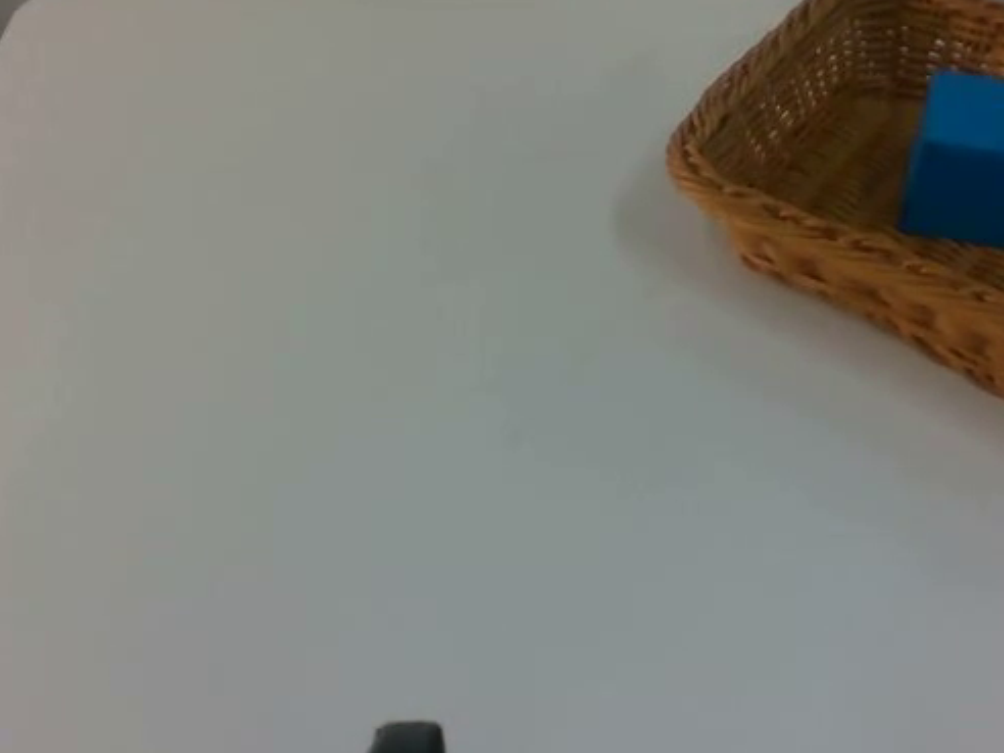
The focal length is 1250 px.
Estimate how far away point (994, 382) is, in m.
0.515
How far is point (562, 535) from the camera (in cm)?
48.5
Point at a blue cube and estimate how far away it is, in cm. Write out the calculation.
Pixel: (980, 160)
Edges: (965, 239), (993, 78)
Apparent span = sqrt((993 - 965)**2 + (239 - 78)**2) = 163 px
Real span ~ 6.9 cm
Distance from the camera = focal length * real span / apparent span = 1250 * 6.9 / 163 = 52.9 cm
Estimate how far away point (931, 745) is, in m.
0.425
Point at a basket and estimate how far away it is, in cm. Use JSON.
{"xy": [792, 147], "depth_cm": 59.8}
